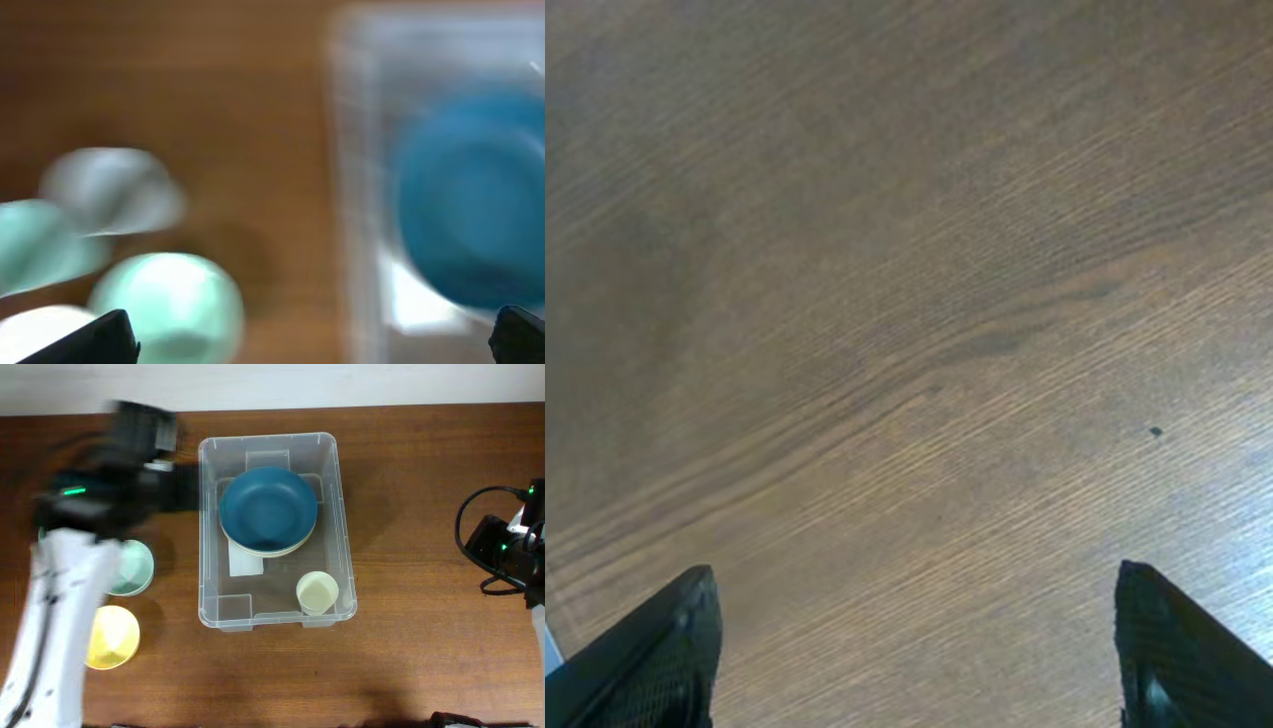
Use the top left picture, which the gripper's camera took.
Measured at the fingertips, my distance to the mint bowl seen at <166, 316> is 34cm.
